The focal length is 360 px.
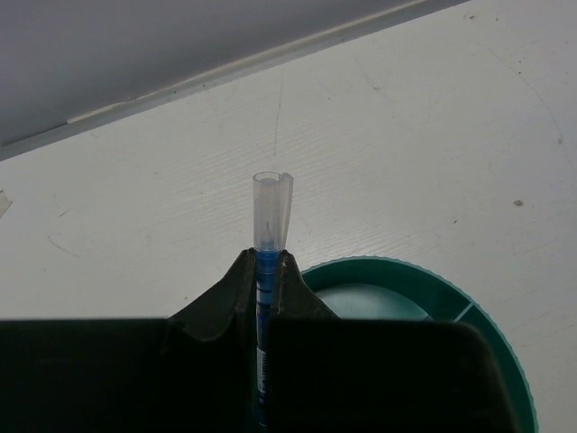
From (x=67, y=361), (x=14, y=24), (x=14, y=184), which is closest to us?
(x=67, y=361)

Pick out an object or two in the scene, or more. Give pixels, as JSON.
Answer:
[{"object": "thin blue pen", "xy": [270, 212]}]

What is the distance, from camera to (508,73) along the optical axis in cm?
33.4

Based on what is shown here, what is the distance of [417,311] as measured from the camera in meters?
0.244

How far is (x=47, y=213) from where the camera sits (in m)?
0.329

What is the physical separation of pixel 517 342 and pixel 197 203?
10.90 inches

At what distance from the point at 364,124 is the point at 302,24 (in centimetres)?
13.7

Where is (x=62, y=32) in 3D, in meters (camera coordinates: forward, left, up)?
(0.297, 0.186, 0.159)

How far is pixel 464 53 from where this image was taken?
0.346 meters

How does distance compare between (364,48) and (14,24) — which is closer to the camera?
(14,24)

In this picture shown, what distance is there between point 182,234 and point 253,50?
21.5cm

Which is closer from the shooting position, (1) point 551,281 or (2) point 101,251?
(1) point 551,281

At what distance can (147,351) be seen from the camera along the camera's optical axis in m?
0.035

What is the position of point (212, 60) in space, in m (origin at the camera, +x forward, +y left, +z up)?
(0.377, 0.074, 0.170)

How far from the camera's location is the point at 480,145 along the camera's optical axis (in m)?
0.312

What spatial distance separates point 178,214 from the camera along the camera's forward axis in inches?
12.46

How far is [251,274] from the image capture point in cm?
11.3

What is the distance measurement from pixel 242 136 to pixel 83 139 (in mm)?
162
